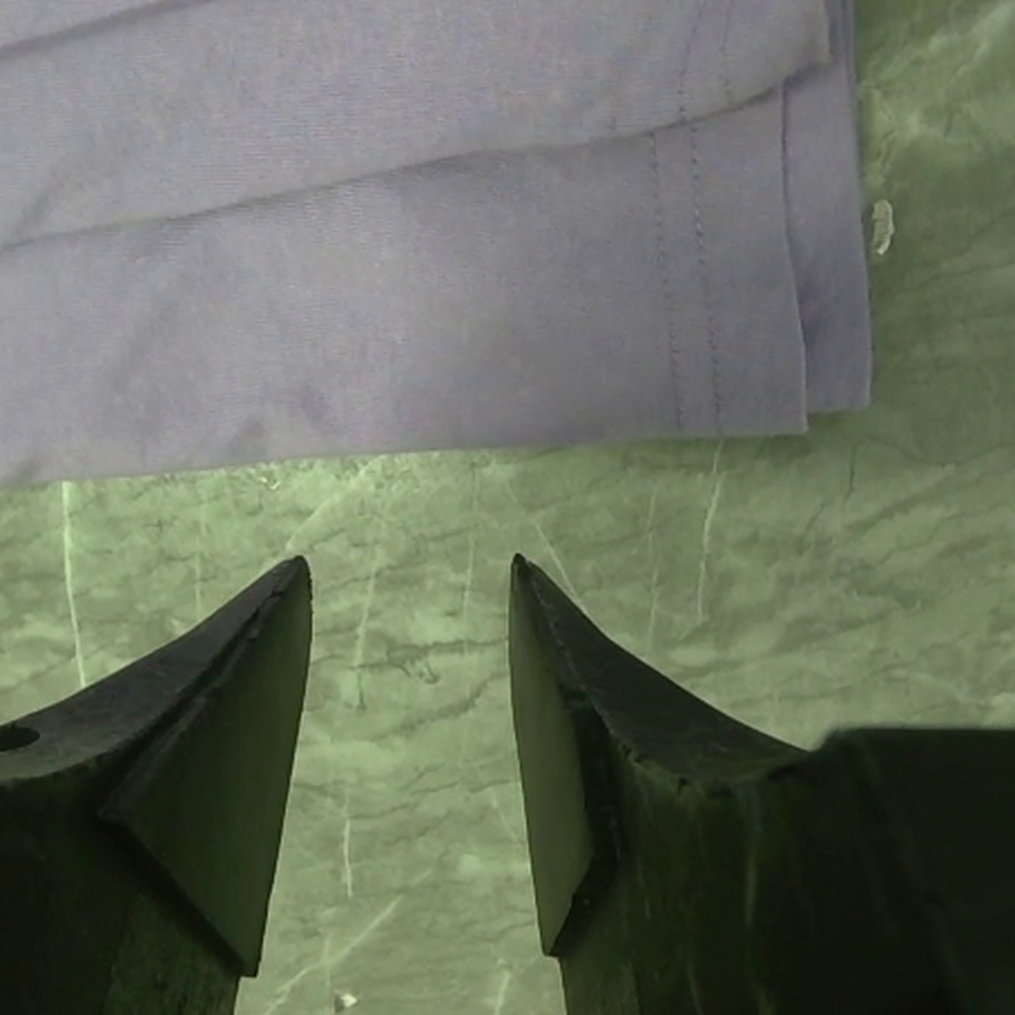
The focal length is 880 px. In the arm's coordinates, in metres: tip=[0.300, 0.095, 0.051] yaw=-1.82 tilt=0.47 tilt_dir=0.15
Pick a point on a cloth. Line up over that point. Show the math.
Cloth: at (398, 199)
Where the gripper would land: (452, 481)
Offset right in the picture ≈ -0.009 m
Offset up in the picture ≈ 0.057 m
Picture right, in the arm's axes = (cos(yaw), sin(yaw)) = (cos(-1.82), sin(-1.82)) = (-0.247, -0.969)
Picture up, in the arm's axes = (-sin(yaw), cos(yaw)) = (0.969, -0.247)
Move = offset right · picture right + offset up · picture up = -0.009 · (-0.247, -0.969) + 0.057 · (0.969, -0.247) = (0.057, -0.005) m
Target = tip + move = (0.300, 0.095) + (0.057, -0.005) = (0.357, 0.090) m
Distance to move = √(0.057² + (-0.005)²) = 0.057 m
Lined up before moving (within 0.02 m)? 0.057 ≥ 0.02, so no
